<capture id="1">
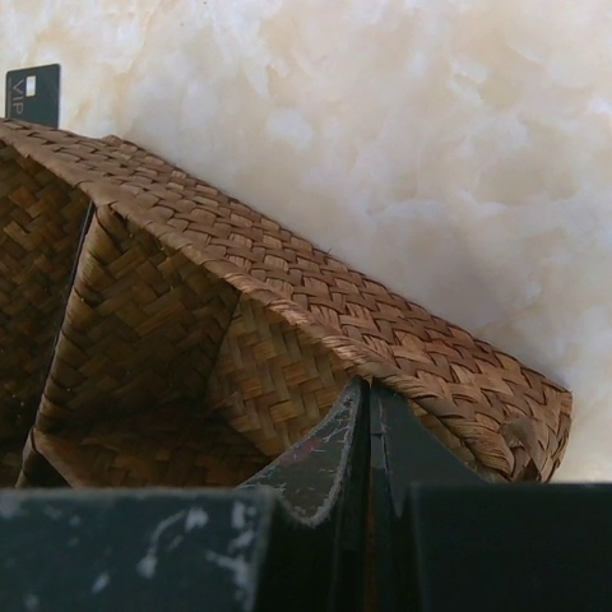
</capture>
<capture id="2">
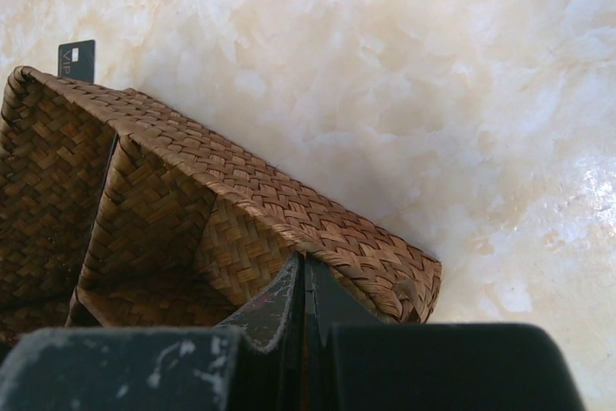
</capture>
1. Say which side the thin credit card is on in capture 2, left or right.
left
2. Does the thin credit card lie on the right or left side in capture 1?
left
